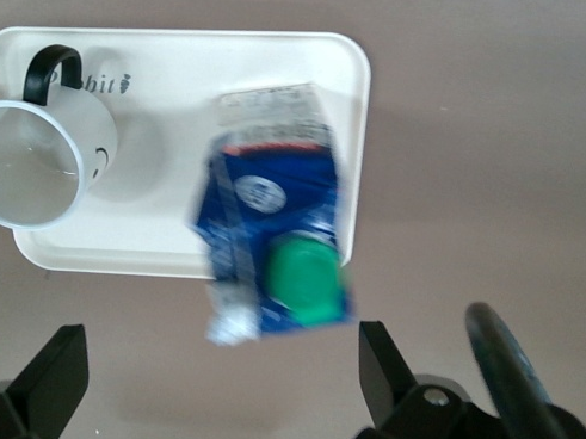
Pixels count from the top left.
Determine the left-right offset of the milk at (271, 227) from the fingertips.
About 2.0 cm right.
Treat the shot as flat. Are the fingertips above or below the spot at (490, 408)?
The fingertips appear above the spot at (490, 408) in the shot.
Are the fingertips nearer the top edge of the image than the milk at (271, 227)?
No.
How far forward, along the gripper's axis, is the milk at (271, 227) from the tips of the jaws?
Close to 6.8 cm.
